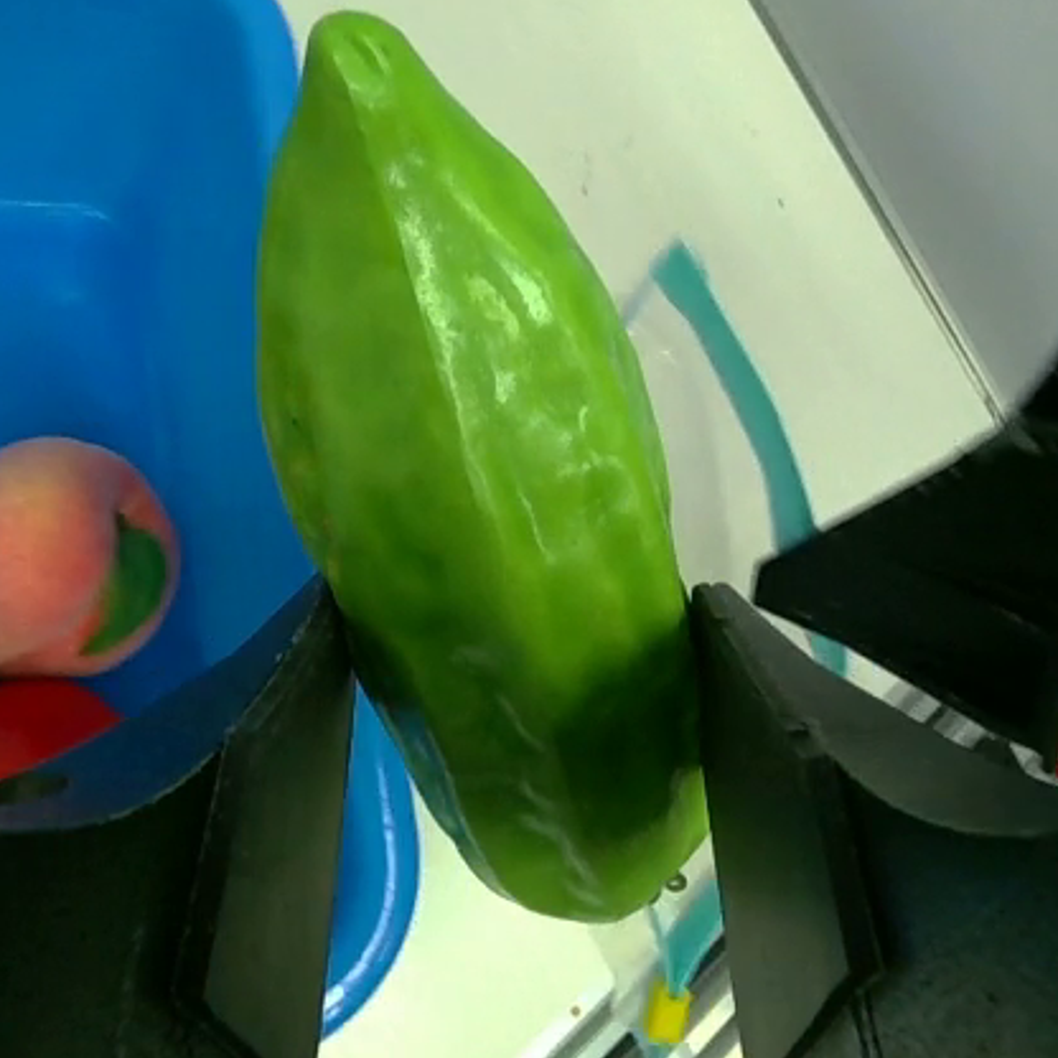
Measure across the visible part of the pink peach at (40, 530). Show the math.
True size: about 6.9 cm
Opposite edges: (40, 438), (40, 675)
Size in pixels = 675 - 438 = 237 px
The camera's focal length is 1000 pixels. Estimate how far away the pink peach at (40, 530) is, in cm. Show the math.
Depth = focal length * true size / size in pixels = 1000 * 6.9 / 237 = 29.1 cm
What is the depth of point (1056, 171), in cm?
56.6
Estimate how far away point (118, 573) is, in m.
0.289
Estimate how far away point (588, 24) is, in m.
0.517
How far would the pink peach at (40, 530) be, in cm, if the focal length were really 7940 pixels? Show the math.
Depth = focal length * true size / size in pixels = 7940 * 6.9 / 237 = 231.2 cm
